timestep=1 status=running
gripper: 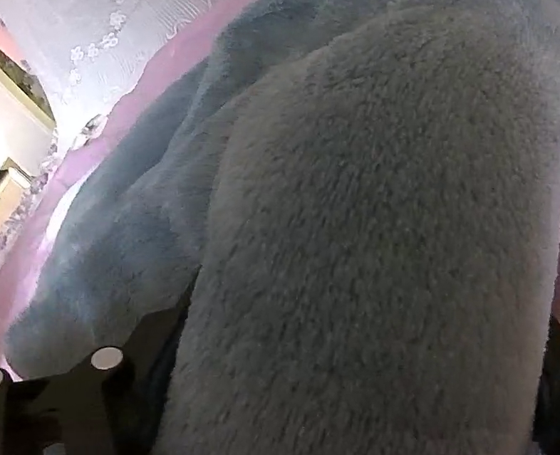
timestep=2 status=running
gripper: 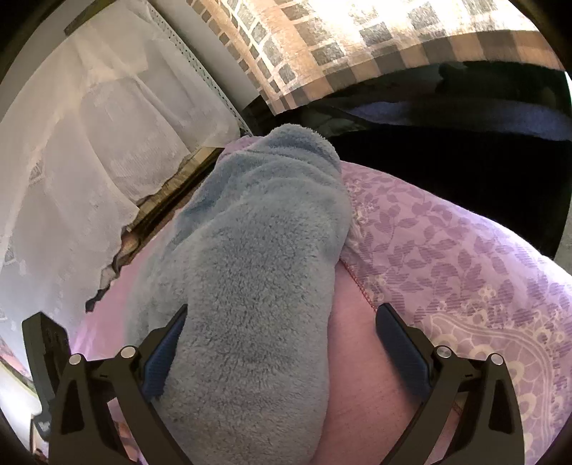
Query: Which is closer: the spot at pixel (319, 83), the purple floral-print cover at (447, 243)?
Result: the purple floral-print cover at (447, 243)
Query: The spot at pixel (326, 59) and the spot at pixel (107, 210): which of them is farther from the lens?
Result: the spot at pixel (107, 210)
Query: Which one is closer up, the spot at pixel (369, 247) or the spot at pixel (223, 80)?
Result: the spot at pixel (369, 247)
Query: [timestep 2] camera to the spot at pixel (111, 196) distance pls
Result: approximately 0.536 m
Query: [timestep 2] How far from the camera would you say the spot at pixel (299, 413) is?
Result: approximately 0.067 m
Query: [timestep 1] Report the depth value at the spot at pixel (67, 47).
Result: approximately 0.819 m
